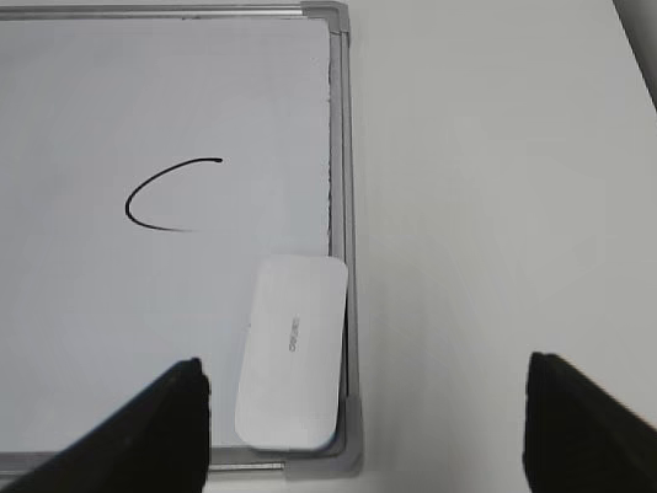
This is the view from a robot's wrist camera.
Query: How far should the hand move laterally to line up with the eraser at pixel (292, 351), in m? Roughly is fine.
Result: 0.04 m to the left
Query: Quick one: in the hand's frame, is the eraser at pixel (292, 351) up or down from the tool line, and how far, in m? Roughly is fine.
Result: 0.13 m down
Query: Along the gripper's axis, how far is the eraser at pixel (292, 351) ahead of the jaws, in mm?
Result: ~222 mm
